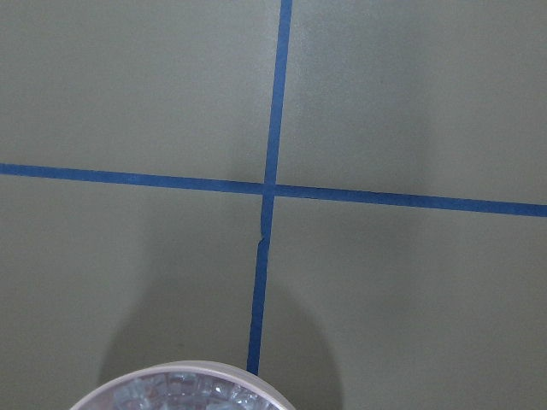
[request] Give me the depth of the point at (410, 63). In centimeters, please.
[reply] 34.2 cm
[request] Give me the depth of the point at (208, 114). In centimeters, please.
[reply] 35.1 cm
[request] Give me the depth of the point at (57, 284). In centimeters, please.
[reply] 34.8 cm
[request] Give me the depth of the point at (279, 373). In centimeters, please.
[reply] 32.9 cm
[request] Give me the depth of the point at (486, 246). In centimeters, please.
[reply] 32.6 cm
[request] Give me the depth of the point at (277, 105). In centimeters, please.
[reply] 34.7 cm
